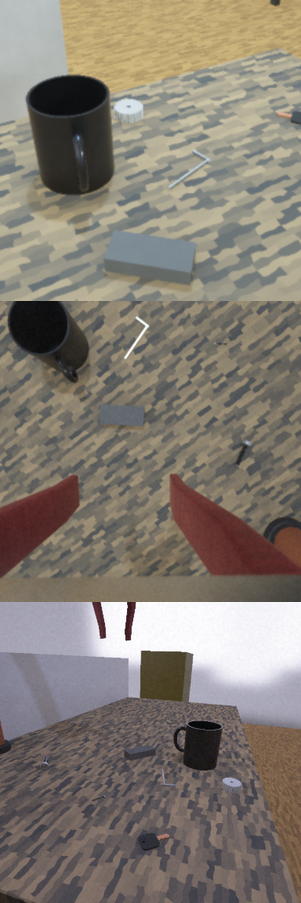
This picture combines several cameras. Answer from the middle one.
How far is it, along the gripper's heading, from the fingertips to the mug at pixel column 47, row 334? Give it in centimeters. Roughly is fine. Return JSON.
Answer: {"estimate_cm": 30}
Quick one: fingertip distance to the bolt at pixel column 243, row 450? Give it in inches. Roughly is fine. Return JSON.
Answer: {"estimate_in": 14}
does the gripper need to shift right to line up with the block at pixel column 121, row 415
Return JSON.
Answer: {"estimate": false}
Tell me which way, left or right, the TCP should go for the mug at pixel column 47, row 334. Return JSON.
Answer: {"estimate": "left"}
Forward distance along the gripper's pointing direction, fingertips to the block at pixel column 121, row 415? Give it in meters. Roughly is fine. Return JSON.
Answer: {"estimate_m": 0.28}
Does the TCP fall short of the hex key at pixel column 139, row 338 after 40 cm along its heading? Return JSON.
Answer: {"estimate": false}
